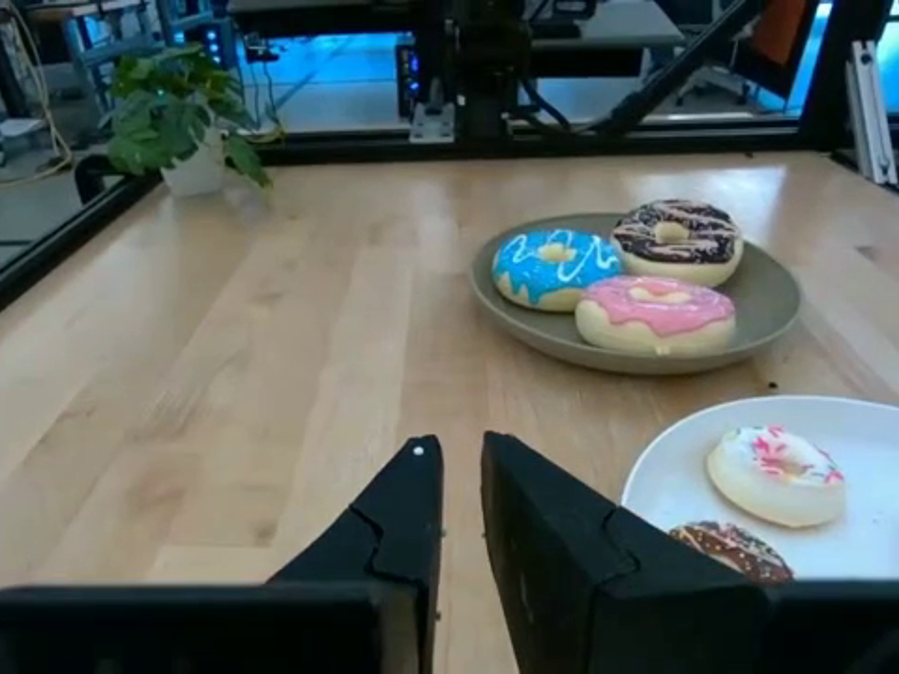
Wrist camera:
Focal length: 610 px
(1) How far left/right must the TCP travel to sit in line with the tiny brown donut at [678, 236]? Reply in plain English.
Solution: Roughly 17.4 cm to the right for the tiny brown donut at [678, 236].
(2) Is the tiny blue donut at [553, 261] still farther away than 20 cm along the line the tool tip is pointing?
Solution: yes
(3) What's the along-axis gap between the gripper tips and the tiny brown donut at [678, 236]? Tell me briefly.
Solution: 30.3 cm along the approach axis.
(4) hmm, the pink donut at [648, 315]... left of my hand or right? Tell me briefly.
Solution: Right, as far as I can tell.
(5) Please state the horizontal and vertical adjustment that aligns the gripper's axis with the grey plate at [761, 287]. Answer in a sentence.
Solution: The alignment correction needed for the grey plate at [761, 287] in the gripper frame is 21.7 cm to the right and 4.1 cm down.
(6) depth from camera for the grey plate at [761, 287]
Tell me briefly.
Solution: 37.8 cm, roughly.
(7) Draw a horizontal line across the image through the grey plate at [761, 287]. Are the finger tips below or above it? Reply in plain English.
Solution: The finger tips appear below the grey plate at [761, 287] in the image.
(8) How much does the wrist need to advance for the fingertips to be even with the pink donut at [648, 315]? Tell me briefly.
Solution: About 20.6 cm.
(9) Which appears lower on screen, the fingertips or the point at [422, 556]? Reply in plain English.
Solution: The point at [422, 556] is lower in the picture.
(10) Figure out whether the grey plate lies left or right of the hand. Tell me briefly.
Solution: Right, judging by the image.
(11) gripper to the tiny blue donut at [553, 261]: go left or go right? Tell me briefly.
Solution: Right for the tiny blue donut at [553, 261].
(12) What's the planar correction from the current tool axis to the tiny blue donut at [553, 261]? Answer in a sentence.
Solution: The sideways and vertical offset from the gripper's axis to the tiny blue donut at [553, 261] is 9.0 cm to the right and 3.0 cm down.
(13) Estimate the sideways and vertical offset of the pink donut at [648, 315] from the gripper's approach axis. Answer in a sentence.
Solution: In the gripper's own frame, pointing the fingers straight at the pink donut at [648, 315] calls for a shift of 12.0 cm to the right and 3.9 cm down.
